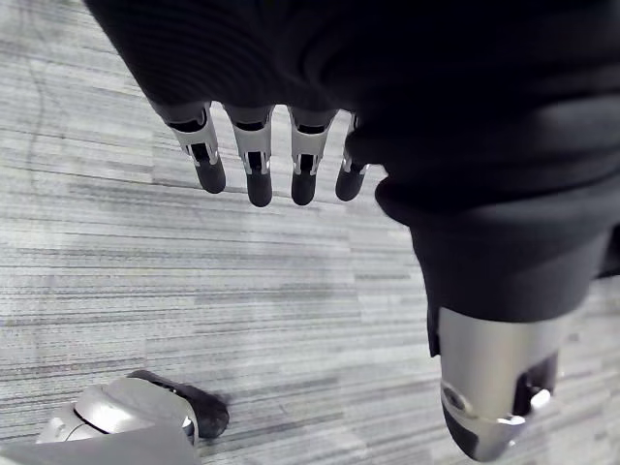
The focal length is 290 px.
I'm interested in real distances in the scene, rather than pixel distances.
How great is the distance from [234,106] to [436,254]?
6.0cm

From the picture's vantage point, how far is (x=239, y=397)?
51.4cm

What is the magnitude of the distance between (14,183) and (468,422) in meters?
0.706

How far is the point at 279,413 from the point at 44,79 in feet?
2.547

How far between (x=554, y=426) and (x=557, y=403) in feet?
0.214

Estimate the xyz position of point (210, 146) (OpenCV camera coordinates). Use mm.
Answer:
(-49, -43, 134)

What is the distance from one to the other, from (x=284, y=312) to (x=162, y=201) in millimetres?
324

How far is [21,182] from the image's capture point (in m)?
0.495

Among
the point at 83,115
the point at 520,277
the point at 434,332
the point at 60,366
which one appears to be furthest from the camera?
the point at 83,115

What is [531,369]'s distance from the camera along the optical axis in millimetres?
90

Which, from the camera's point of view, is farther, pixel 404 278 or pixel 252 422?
pixel 404 278

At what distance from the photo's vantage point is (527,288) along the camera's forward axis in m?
0.076

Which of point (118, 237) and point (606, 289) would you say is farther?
point (606, 289)

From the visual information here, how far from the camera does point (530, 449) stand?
73.0cm

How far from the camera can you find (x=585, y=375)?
908 millimetres

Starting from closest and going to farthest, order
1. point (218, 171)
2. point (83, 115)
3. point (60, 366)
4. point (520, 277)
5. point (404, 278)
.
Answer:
point (520, 277), point (218, 171), point (60, 366), point (83, 115), point (404, 278)

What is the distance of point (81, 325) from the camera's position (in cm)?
46.4

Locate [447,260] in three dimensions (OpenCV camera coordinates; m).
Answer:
(0.027, 0.004, 0.061)

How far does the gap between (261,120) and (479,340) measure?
0.099m

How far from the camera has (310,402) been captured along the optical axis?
557 millimetres

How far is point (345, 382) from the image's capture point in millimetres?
595

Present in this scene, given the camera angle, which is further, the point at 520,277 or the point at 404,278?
the point at 404,278

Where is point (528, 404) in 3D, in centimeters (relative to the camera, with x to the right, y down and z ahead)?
(7.0, 5.4, 9.7)
